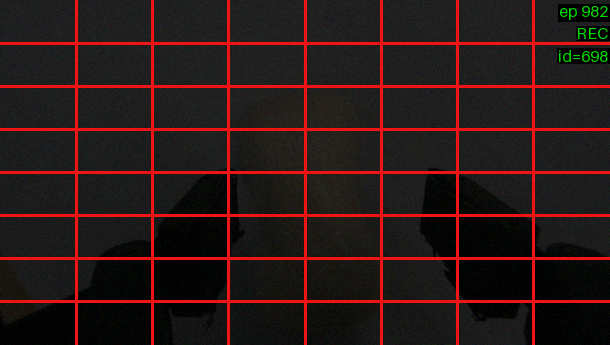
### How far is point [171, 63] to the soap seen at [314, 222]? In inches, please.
4.3 in

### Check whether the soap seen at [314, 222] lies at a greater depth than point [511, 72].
no

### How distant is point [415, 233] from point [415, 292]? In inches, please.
1.0 in

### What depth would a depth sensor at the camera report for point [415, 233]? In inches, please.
5.6 in

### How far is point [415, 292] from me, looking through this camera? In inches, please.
5.5 in

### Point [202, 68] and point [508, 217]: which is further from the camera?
point [202, 68]

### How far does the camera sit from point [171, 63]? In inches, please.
6.1 in

